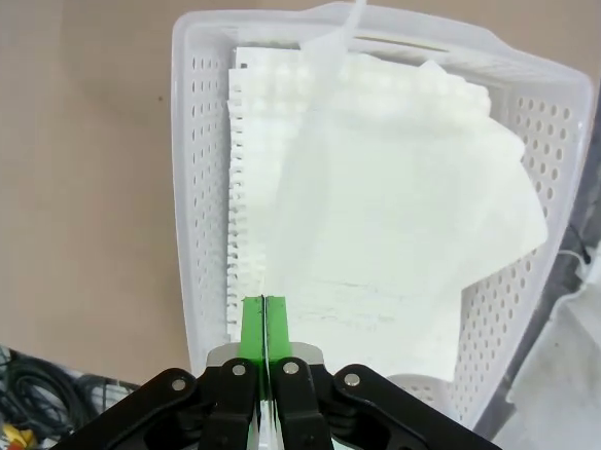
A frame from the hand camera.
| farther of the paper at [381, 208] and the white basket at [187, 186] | The paper. |
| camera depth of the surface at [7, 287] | 30.3 centimeters. |
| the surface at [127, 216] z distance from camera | 26.2 centimeters. |
